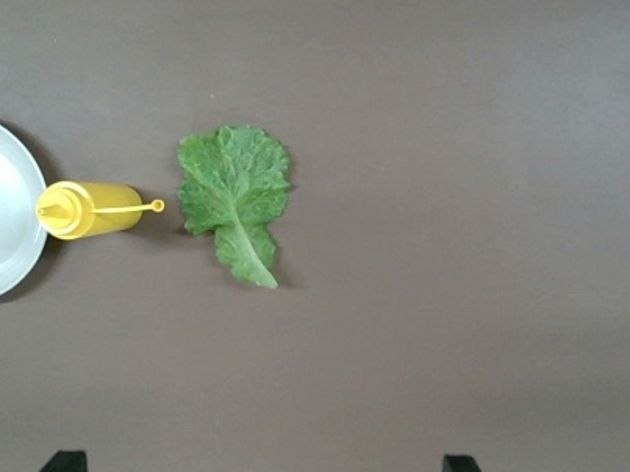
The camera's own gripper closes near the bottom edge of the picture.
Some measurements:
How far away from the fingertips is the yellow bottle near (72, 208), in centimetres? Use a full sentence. From the fingertips, the distance to the yellow bottle near (72, 208) comes to 37.3cm.
